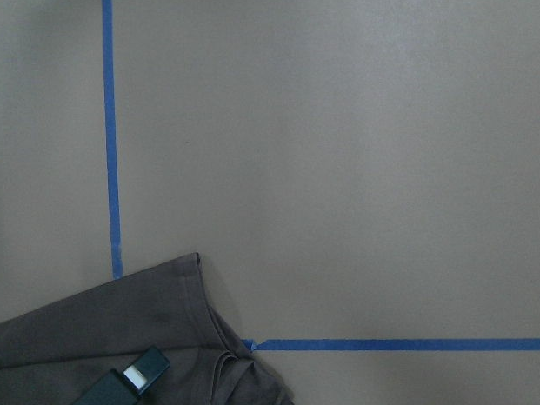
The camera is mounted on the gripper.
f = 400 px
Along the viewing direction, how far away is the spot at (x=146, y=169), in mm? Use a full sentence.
From where the picture was taken, the spot at (x=146, y=169) is about 376 millimetres away.

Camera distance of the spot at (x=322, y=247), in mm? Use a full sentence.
The picture puts the spot at (x=322, y=247) at a depth of 353 millimetres.

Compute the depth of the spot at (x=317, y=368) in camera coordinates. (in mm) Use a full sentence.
From the lens, the spot at (x=317, y=368) is about 351 millimetres away.

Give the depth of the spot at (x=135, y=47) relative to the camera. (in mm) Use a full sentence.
The spot at (x=135, y=47) sits 379 millimetres from the camera.

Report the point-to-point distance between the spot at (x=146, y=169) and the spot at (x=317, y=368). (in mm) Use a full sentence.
distance from the spot at (x=146, y=169) to the spot at (x=317, y=368) is roughly 238 millimetres

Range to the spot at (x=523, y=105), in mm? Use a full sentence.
The depth of the spot at (x=523, y=105) is 333 millimetres.

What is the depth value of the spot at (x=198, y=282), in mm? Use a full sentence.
The distance between the lens and the spot at (x=198, y=282) is 354 millimetres.

